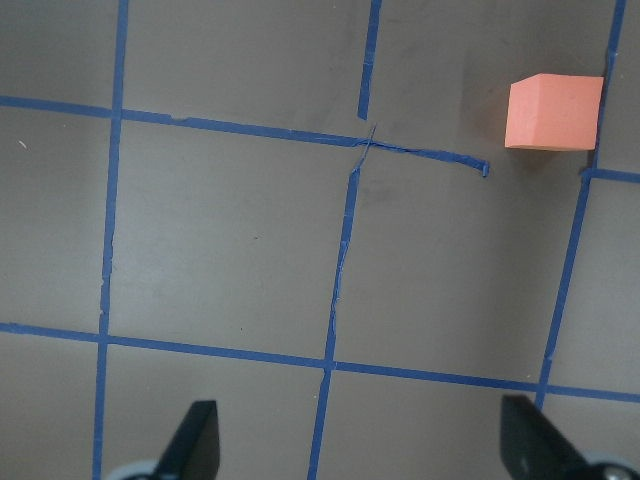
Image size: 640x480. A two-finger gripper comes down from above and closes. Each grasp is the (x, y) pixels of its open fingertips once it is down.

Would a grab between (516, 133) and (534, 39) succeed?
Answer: No

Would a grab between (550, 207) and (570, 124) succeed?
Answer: No

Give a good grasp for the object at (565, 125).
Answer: [[544, 158], [555, 71]]

